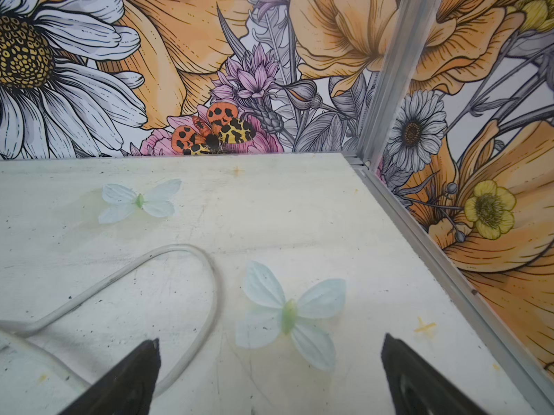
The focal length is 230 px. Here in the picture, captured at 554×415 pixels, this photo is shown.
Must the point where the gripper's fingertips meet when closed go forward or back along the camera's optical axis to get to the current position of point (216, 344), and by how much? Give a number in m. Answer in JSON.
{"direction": "forward", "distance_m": 0.097}

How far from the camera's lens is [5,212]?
28.2 cm

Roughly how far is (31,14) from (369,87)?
52.0 cm

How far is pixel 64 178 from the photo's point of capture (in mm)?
340

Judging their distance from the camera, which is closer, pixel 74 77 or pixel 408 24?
pixel 74 77

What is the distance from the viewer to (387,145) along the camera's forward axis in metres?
0.48

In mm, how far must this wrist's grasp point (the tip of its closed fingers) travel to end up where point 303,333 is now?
123

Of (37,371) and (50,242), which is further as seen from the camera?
(50,242)

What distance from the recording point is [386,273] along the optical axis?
259 millimetres

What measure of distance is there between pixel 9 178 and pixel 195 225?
0.30m

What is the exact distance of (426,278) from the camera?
0.26 metres

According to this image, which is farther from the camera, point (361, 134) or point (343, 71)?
point (361, 134)

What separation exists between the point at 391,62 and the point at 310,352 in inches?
17.59

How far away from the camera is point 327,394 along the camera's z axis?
0.17 meters

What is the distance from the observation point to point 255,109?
43.4 cm

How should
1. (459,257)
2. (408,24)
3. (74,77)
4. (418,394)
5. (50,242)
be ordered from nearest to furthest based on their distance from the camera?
1. (418,394)
2. (50,242)
3. (459,257)
4. (74,77)
5. (408,24)

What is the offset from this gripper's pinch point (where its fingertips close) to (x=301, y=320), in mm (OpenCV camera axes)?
(24, 43, 118)

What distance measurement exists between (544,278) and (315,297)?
9.27 inches

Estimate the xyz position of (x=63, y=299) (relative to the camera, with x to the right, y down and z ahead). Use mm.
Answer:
(-198, 79, 207)

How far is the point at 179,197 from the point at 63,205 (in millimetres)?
143

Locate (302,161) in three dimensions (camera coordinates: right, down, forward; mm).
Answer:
(45, -77, 428)

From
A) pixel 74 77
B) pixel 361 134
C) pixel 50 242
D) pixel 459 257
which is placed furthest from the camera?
pixel 361 134

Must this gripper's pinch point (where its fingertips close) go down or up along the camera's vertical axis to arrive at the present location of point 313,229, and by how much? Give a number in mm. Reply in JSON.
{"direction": "up", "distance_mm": 28}

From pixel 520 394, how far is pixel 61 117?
0.65m

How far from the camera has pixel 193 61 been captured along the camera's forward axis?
373mm

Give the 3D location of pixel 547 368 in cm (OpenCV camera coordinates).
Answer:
(26.6, 14.8, 22.8)

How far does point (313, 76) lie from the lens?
1.376 feet
